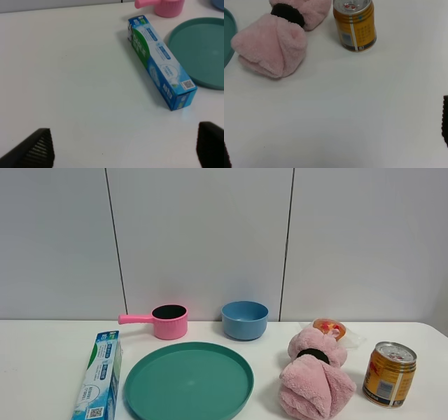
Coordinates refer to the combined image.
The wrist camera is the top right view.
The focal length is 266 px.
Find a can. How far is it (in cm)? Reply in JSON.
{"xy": [354, 18], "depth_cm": 37.2}
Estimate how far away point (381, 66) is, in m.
0.409
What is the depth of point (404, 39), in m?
0.436
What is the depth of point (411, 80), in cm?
38.7
